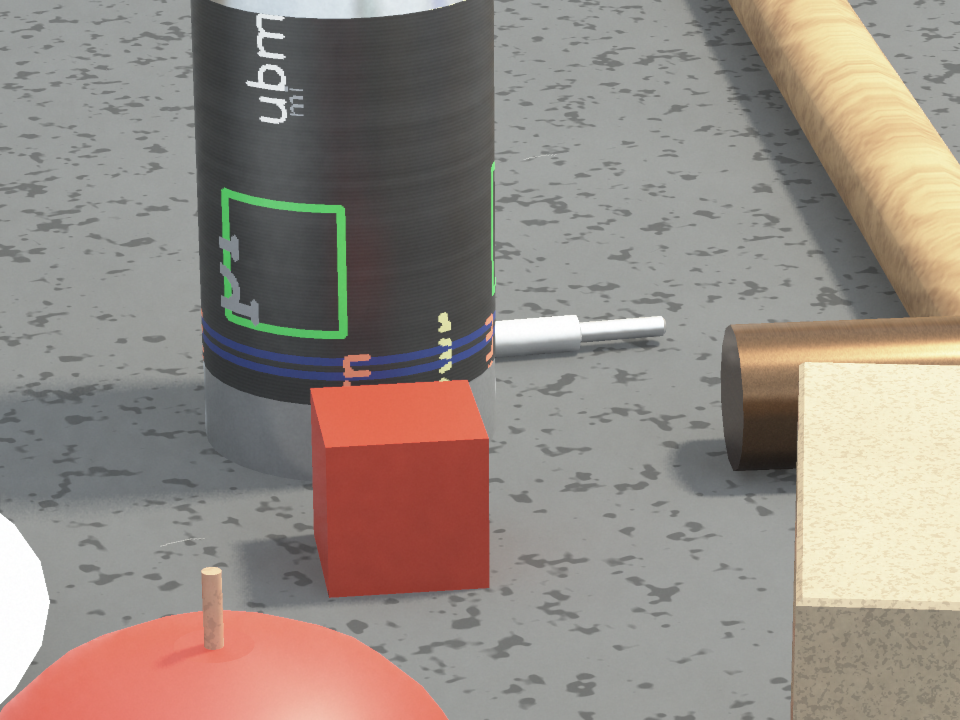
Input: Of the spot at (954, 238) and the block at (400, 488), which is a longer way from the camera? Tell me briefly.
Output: The spot at (954, 238) is further away.
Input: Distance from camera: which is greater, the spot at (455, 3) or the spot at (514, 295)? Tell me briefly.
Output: The spot at (514, 295) lies farther out.
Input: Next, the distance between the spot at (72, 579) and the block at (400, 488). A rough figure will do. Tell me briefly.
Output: Close to 6 cm.
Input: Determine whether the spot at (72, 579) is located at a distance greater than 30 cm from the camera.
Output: yes
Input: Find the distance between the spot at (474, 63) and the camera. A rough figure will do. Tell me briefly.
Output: 68 cm from the camera.
